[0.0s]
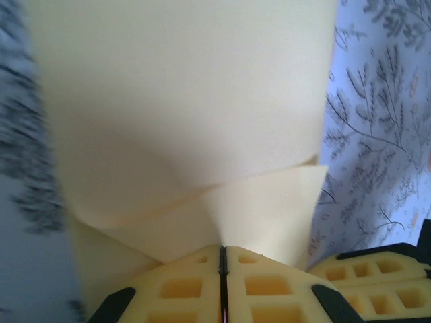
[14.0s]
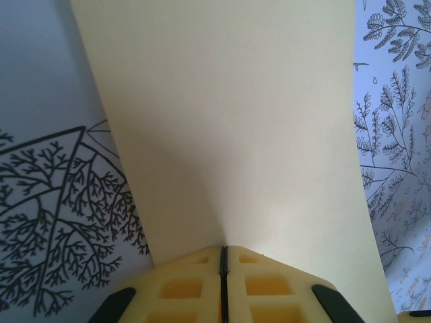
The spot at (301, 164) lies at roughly 105 mm from the camera.
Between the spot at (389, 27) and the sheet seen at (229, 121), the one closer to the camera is the sheet seen at (229, 121).
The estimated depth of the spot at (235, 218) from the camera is 93 mm.
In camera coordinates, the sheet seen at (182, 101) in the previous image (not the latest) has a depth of 73 mm.
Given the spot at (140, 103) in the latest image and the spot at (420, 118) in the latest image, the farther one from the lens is the spot at (420, 118) in the latest image.
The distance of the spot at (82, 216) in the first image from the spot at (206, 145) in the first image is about 39 mm.
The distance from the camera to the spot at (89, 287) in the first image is 69 mm.
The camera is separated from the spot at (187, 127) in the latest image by 73 mm.
